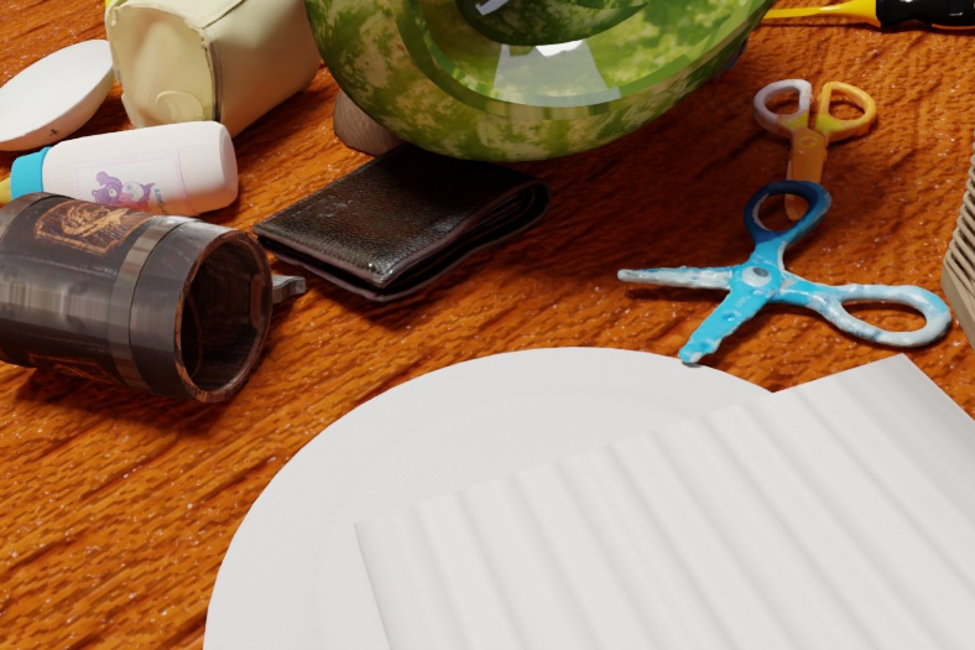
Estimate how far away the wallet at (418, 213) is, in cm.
56.4
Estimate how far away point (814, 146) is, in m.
0.571
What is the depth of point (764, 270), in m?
0.490
